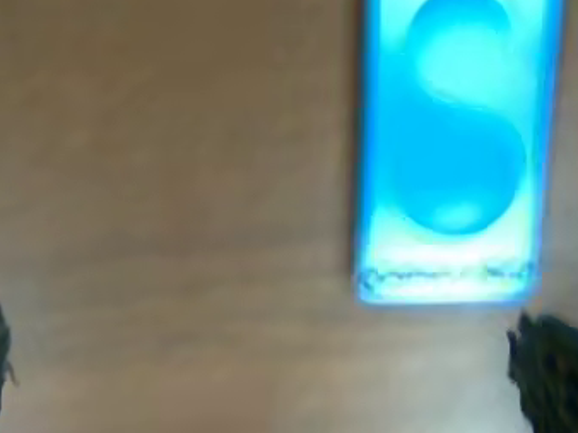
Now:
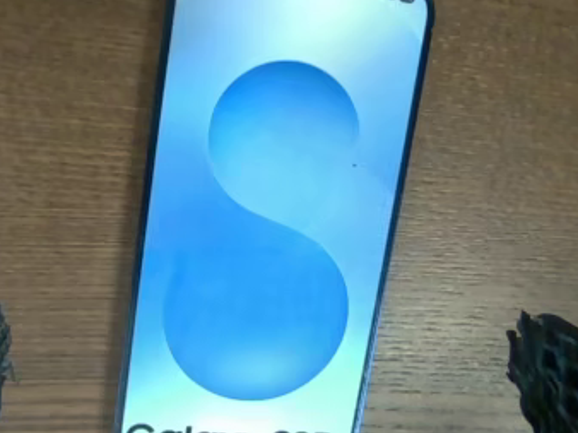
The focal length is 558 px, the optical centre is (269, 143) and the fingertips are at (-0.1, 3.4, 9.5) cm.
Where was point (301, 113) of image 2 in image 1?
[470, 26]
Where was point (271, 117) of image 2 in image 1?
[448, 31]
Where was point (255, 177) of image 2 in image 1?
[442, 76]
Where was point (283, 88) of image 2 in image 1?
[454, 10]
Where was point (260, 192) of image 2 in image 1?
[446, 87]
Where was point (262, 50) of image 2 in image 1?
out of view
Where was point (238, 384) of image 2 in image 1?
[447, 221]
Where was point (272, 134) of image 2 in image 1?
[450, 44]
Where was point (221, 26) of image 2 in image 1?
out of view
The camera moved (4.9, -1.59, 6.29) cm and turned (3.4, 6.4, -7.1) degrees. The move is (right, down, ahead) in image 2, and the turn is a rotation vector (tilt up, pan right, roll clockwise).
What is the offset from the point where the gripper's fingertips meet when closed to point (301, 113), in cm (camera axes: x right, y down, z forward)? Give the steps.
Same point in image 1: (470, 26)
Lens distortion: small
Corrected for the turn = (470, 26) rotated by (-3.4, -6.4, 7.1) degrees = (411, 84)
Parallax in x = 411 - 301 = 110 px
Pixels from centre = 411 - 269 = 142 px
Depth = (focal length × move right - pixels from centre × move ahead) / parallax = (558 × 4.9 - 142 × 6.29) / 110 = (2734.2 - 893.18) / 110 = 1841.02 / 110 = 16.7 cm
Right of the camera = (x - centre x) × depth / focal length = (301 - 269) × 16.7 / 558 = 1.0 cm
Down from the camera = (y - centre y) × depth / focal length = (113 - 143) × 16.7 / 558 = -0.9 cm
Offset = (right, down, depth) - fingertips = (1.0, -0.9, 16.7) - (-0.1, 3.4, 9.5) = (1.1, -4.3, 7.2) cm
Is that point where the fingertips would close? no
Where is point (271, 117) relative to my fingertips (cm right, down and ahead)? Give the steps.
Same point in image 1: (448, 31)
Lens distortion: small
Corrected for the turn = (448, 31) rotated by (-3.4, -6.4, 7.1) degrees = (390, 86)
Parallax in x = 390 - 271 = 119 px
Pixels from centre = 390 - 269 = 121 px
Depth = (focal length × move right - pixels from centre × move ahead) / parallax = (558 × 4.9 - 121 × 6.29) / 119 = (2734.2 - 761.09) / 119 = 1973.11 / 119 = 16.6 cm
Right of the camera = (x - centre x) × depth / focal length = (271 - 269) × 16.6 / 558 = 0.1 cm
Down from the camera = (y - centre y) × depth / focal length = (117 - 143) × 16.6 / 558 = -0.8 cm
Offset = (right, down, depth) - fingertips = (0.1, -0.8, 16.6) - (-0.1, 3.4, 9.5) = (0.2, -4.2, 7.1) cm
Is that point where the fingertips would close? no
